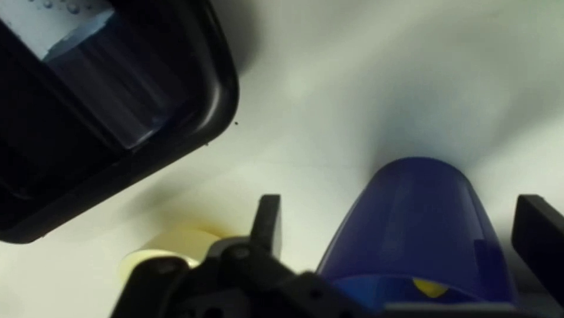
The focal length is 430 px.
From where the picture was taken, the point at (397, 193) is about 17 centimetres away.
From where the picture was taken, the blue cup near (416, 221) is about 15 centimetres away.
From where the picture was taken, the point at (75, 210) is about 25 centimetres away.
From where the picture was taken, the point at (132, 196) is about 27 centimetres away.
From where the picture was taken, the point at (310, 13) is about 17 centimetres away.
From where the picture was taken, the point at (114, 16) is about 19 centimetres away.
